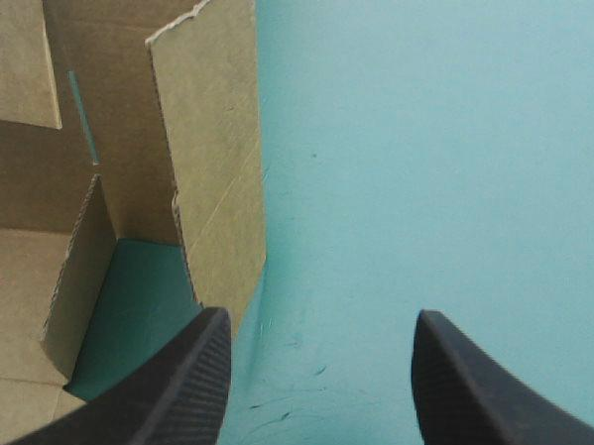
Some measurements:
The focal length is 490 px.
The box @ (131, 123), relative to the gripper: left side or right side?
Left.
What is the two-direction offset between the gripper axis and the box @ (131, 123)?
10.0 centimetres to the left, then 2.7 centimetres up.
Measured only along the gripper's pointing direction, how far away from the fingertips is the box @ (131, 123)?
15.7 centimetres.
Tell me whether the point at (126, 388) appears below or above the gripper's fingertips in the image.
Below.
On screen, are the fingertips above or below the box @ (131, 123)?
Below.
